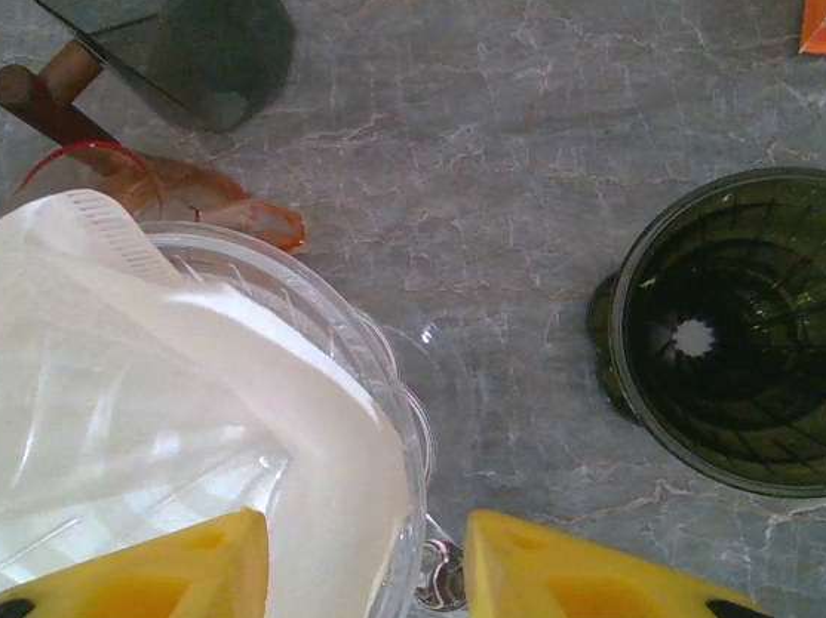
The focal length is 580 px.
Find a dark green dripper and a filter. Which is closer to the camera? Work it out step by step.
Dark green dripper: at (730, 334), depth ≈ 25.6 cm
Filter: at (107, 386), depth ≈ 12.7 cm
Comparison: 12.7 < 25.6
Closer to the camera: filter
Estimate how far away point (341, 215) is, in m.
0.301
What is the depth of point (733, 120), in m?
0.266
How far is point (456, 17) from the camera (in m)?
0.296
